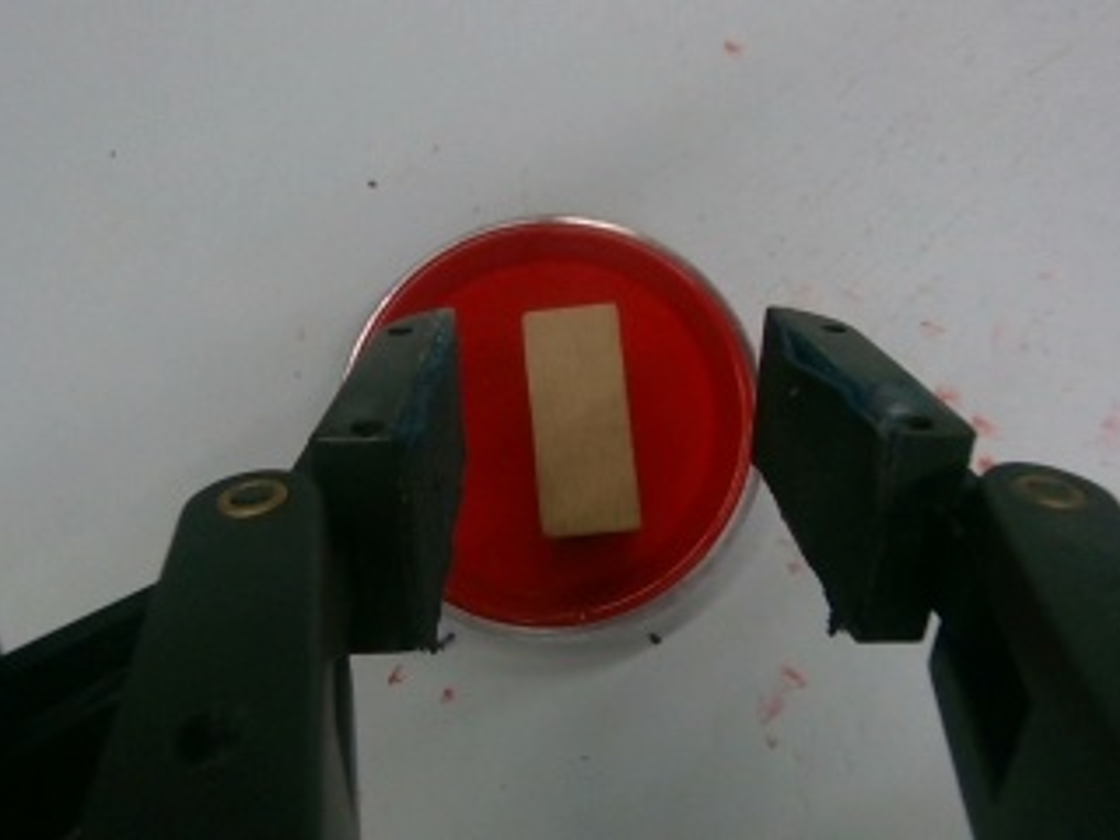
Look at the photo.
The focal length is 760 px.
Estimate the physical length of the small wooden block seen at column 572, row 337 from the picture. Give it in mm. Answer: about 35 mm
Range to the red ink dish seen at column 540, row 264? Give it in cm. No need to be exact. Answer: about 15 cm
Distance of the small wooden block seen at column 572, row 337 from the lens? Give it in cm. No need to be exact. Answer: about 12 cm
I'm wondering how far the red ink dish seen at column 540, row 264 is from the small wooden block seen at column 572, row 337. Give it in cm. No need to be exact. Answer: about 4 cm
